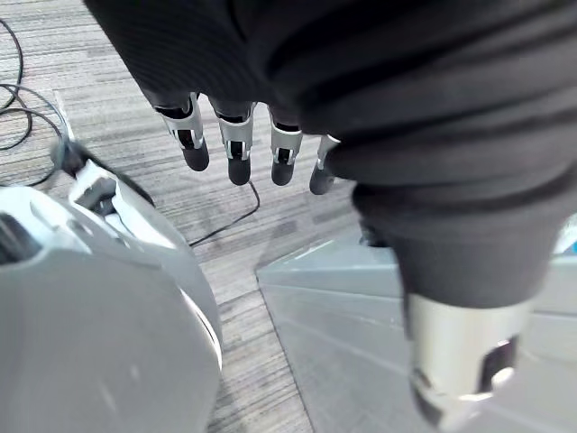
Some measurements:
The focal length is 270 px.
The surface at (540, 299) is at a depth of sixteen centimetres.
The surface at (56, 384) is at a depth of thirteen centimetres.
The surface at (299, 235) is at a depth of sixty-eight centimetres.
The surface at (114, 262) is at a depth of seventeen centimetres.
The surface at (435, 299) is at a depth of seven centimetres.
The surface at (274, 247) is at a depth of sixty-five centimetres.
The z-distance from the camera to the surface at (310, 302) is forty centimetres.
